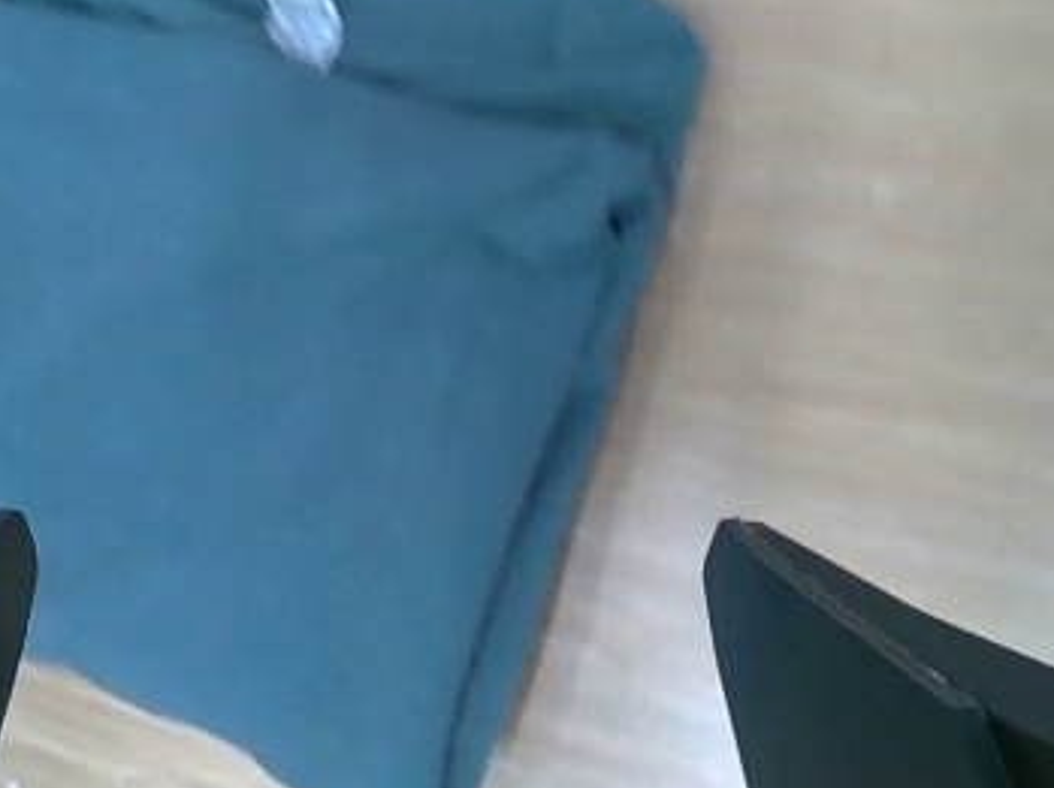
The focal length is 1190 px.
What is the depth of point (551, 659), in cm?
32.8
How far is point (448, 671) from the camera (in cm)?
29.9
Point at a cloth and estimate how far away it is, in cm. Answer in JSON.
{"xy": [273, 324], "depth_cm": 32.6}
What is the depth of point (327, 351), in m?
0.319
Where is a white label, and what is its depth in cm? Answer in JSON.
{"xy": [300, 22], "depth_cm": 34.3}
